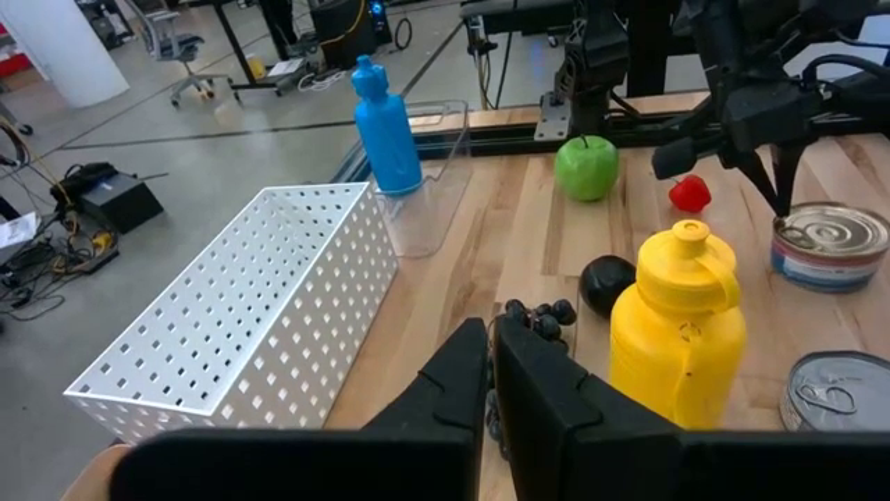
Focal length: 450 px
If the camera focused exactly on the yellow bottle located at (677,322), would the green apple be blurred because it lies in front of the focus or behind the focus?
a: in front of the focus
b: behind the focus
b
Moving straight at a fixed speed, which of the green apple or the yellow bottle located at (677,322) would take the camera more seconds to touch?
a: the green apple
b: the yellow bottle
a
After applying np.flipud to the image, which would appear lower, the green apple or the yellow bottle located at (677,322)?
a: the green apple
b: the yellow bottle
a
